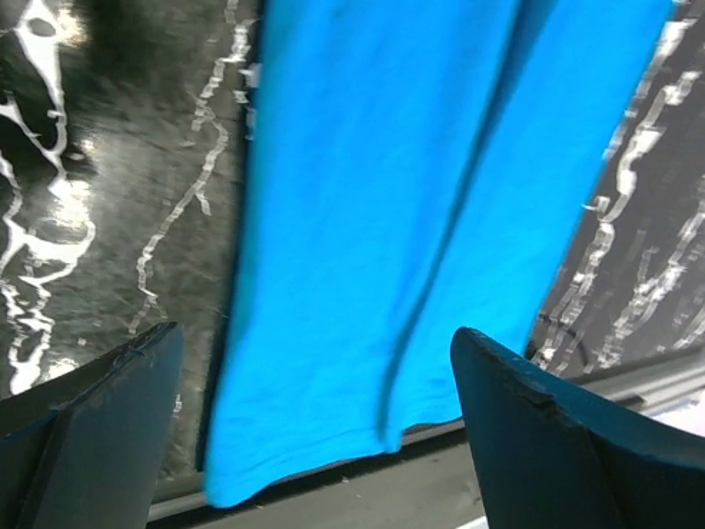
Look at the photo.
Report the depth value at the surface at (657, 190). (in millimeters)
Around 387 millimeters.
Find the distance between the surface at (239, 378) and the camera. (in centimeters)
Around 24.6 centimeters.
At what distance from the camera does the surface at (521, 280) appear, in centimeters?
Around 34.0 centimeters.
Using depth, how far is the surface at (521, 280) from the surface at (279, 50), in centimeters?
Around 21.6 centimeters.
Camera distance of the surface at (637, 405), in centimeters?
Around 59.8 centimeters.
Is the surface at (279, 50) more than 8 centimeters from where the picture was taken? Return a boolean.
True
